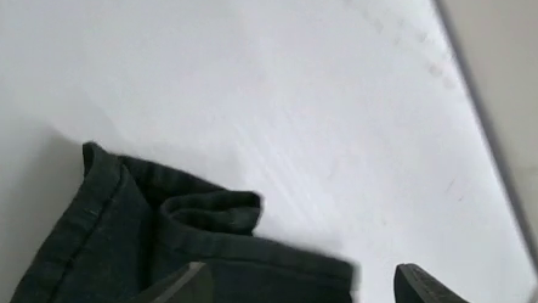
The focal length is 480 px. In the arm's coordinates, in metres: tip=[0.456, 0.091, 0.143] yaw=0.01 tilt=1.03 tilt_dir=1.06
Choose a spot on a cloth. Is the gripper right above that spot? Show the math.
Cloth: pixel (141, 218)
Where the gripper would land: (167, 244)
Gap right in the picture: about -0.011 m
Gap up in the picture: about 0.013 m
Picture right, in the arm's axes = (cos(yaw), sin(yaw)) = (cos(0.01), sin(0.01)) = (1.000, 0.010)
Picture up, in the arm's axes = (-sin(yaw), cos(yaw)) = (-0.010, 1.000)
Move = gap right * picture right + gap up * picture up = -0.011 * (1.000, 0.010) + 0.013 * (-0.010, 1.000) = (-0.011, 0.013) m
New position = tip + move = (0.456, 0.091) + (-0.011, 0.013) = (0.445, 0.104) m
Length of the move = sqrt((-0.011)^2 + 0.013^2) = 0.017 m
Lined up (within 0.02 m)? 0.017 < 0.02, so yes
